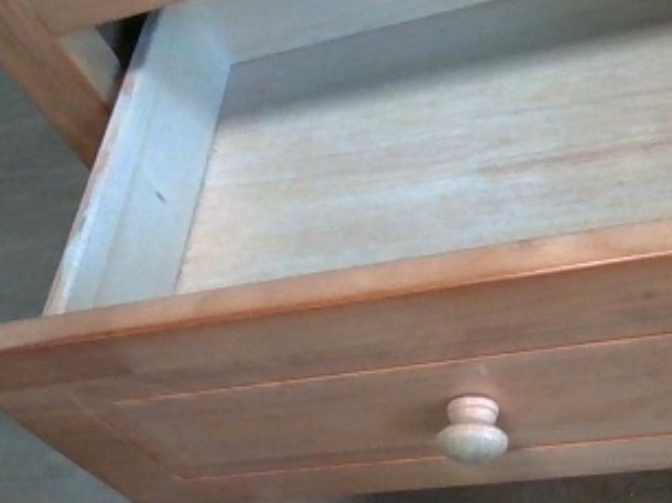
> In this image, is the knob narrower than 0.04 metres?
Yes.
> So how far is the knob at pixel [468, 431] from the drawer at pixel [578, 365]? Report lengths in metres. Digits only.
0.044
